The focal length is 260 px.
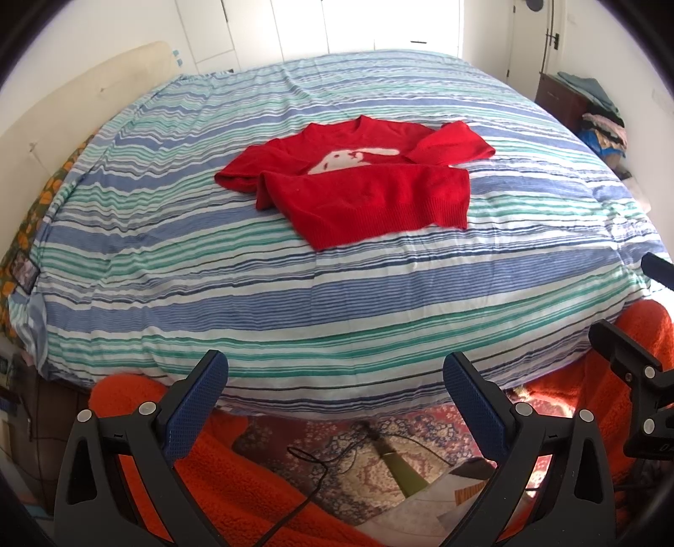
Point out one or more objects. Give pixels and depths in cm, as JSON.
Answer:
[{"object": "red sweater", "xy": [371, 190], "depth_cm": 40.1}, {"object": "striped bed", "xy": [295, 303], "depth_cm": 32.5}, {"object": "white animal motif", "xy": [358, 155], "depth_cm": 49.5}]

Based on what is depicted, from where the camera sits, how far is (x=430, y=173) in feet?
1.29

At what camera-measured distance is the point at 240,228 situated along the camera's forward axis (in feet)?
1.36

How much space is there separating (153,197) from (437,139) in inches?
26.97

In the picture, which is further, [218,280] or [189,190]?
[189,190]

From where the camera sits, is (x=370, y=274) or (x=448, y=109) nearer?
(x=370, y=274)

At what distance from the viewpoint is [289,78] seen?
3.063 feet

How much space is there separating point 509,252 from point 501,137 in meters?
0.41

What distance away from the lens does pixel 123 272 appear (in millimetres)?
396

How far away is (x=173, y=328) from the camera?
311 millimetres

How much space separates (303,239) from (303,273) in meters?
0.07

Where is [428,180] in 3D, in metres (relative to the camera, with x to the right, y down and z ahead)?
(0.148, -0.165, 0.388)

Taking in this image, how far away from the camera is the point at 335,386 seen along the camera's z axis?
0.869 ft

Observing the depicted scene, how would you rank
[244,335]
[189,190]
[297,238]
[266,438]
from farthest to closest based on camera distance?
[266,438] → [189,190] → [297,238] → [244,335]

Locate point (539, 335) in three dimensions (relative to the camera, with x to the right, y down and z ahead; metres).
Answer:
(0.251, 0.068, 0.249)

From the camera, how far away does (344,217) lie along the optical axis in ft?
1.23

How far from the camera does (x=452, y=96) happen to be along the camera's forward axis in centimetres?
66.3

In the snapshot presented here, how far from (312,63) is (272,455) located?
5.848 feet
